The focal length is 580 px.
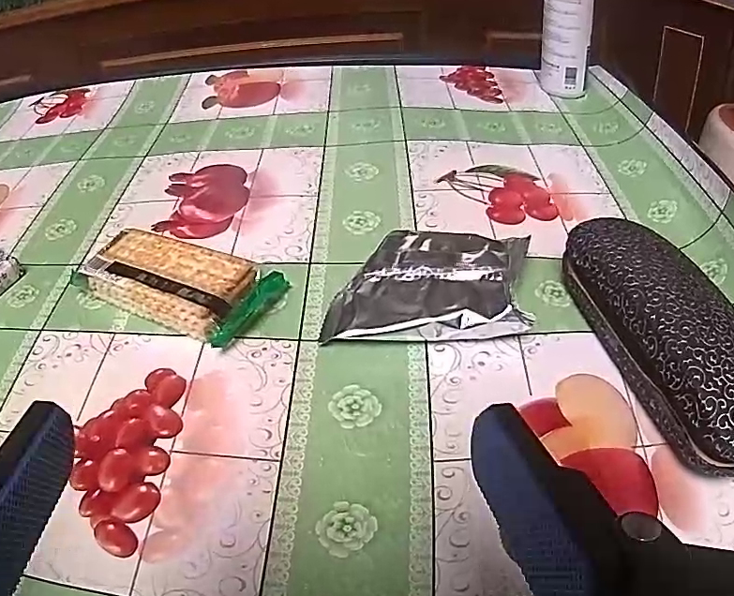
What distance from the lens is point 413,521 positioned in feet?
0.67

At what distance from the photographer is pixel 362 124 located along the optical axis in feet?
1.45

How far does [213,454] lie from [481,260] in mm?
152

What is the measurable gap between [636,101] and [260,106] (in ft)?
1.06

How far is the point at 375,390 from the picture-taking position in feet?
0.83

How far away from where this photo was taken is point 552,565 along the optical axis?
79mm

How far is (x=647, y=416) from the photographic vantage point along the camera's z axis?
236 millimetres

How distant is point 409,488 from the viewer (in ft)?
0.71

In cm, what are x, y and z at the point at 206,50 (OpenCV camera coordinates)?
(-33.2, -53.1, 111.9)

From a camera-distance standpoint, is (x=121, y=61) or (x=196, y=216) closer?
(x=196, y=216)

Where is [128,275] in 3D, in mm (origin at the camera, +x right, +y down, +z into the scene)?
(-121, -10, 277)

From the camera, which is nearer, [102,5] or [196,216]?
[196,216]

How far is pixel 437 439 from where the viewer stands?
23.3 cm

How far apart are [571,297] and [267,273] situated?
0.16 meters

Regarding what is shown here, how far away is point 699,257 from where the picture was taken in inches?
11.78

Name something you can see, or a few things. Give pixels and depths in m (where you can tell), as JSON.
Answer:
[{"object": "silver-black pouch", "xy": [428, 285], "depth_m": 0.269}, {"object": "white spray bottle", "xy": [565, 8], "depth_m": 0.426}, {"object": "black patterned glasses case", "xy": [675, 343]}, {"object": "clear cracker pack", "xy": [175, 282]}]

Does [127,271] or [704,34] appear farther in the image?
[704,34]

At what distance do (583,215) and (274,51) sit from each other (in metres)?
0.97
